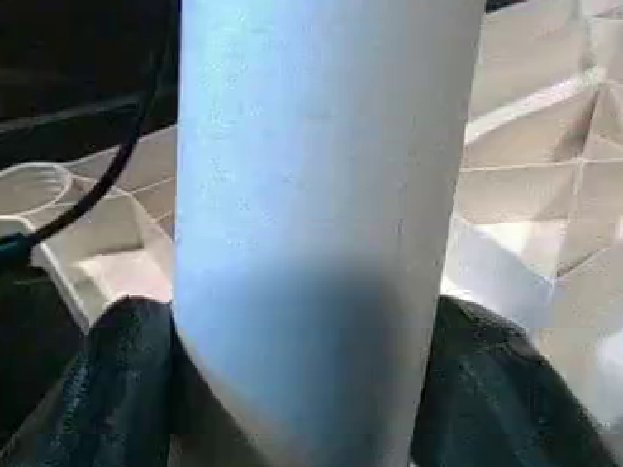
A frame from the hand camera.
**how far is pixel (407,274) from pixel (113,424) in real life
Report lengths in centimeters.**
approx. 3.9 cm

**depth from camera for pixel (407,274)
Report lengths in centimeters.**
approx. 8.2 cm

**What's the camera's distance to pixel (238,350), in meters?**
approx. 0.082 m

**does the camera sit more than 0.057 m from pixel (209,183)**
yes

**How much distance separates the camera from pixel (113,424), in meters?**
approx. 0.068 m

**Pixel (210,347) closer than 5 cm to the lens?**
no

